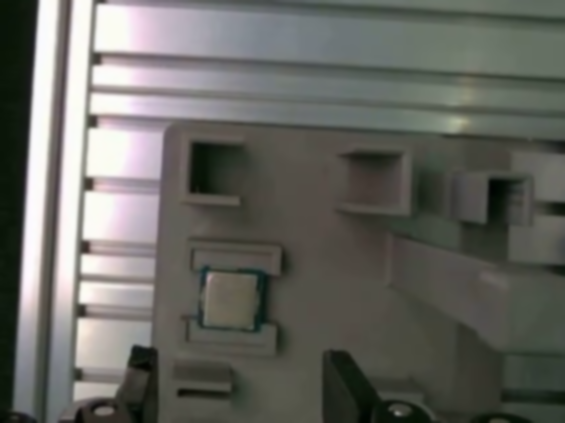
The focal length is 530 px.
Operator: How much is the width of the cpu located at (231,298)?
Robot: 37 millimetres
